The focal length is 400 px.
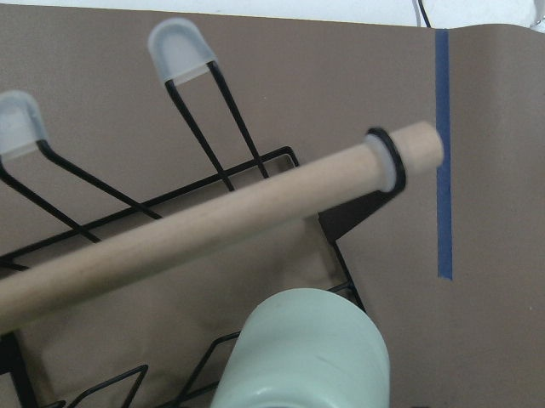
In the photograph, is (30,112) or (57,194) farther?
(57,194)

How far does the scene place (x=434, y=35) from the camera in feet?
1.02

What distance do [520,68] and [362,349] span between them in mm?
275

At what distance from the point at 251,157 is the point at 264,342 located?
174 millimetres

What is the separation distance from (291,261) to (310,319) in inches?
5.00

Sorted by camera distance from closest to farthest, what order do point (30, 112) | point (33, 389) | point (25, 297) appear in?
point (25, 297)
point (30, 112)
point (33, 389)

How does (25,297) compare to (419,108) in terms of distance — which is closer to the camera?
(25,297)

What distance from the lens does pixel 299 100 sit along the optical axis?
303 mm

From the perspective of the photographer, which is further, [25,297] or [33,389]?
[33,389]

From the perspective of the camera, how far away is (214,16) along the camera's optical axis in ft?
1.04

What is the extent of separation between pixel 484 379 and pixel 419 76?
0.22 m

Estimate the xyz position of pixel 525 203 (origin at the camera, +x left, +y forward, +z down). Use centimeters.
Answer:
(-18.4, 28.7, -0.2)

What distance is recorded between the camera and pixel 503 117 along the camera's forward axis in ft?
0.98

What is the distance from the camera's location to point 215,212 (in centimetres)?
10.5

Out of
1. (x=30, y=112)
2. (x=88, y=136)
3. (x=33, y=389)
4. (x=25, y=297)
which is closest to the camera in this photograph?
(x=25, y=297)

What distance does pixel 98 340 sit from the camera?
271mm

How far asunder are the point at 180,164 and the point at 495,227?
23.3 cm

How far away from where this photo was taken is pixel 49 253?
0.927 feet

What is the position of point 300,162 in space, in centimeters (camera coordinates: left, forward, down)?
(-2.0, 29.5, -3.2)

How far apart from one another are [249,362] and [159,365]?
159 mm

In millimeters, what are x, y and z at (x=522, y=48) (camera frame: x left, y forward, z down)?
(-194, 307, -124)

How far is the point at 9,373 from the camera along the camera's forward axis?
26.2cm

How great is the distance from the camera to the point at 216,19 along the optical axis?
0.32 metres
